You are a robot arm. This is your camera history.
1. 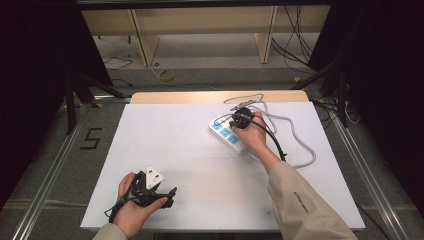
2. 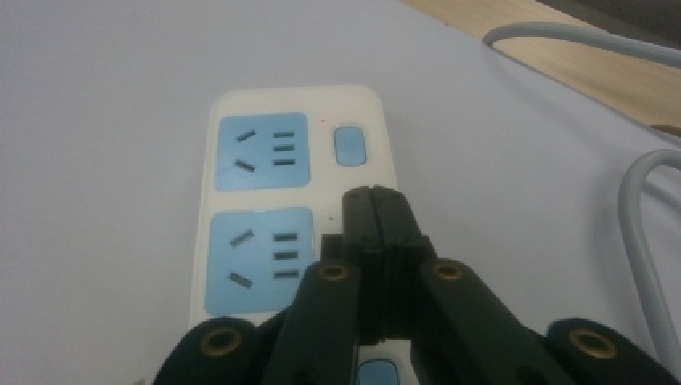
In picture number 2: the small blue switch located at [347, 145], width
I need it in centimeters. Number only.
1.2
